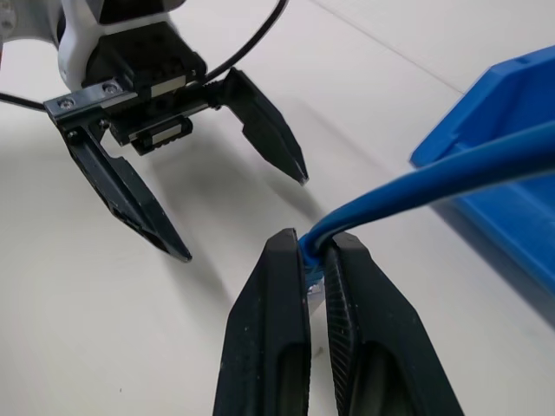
Comparing how far point (89, 177) and point (27, 26) are from the camera, the nearer is point (89, 177).
Point (266, 254) appears at a camera distance of eight centimetres.
The segment joining point (27, 26) and point (191, 204) has a length of thirteen centimetres.
Measured from the camera, point (244, 252) sits behind point (194, 63) by three centimetres.
As far as I can tell, point (191, 204) is twenty-two centimetres from the camera.
From the lens, point (352, 253) is about eight centimetres away.
